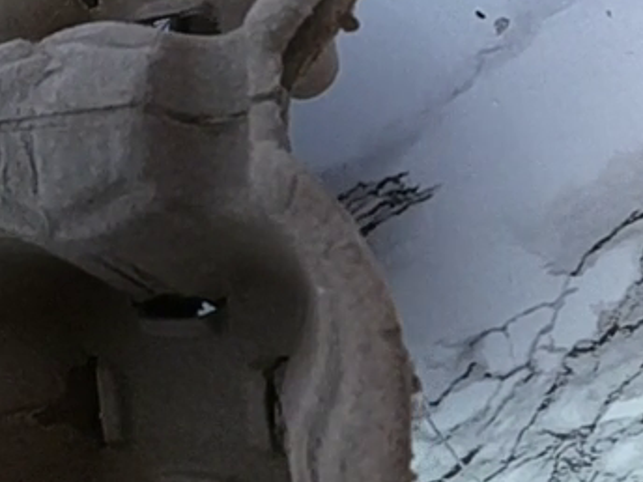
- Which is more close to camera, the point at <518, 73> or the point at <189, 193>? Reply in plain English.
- The point at <189, 193> is the nearer one.
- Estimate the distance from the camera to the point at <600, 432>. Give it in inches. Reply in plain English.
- About 6.1 in.
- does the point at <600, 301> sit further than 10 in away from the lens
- Nope
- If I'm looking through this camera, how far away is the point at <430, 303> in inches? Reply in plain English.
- Around 6.8 in.
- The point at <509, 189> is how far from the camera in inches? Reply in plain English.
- The depth is 6.7 in.
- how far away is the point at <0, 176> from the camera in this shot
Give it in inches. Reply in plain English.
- Depth: 3.3 in.
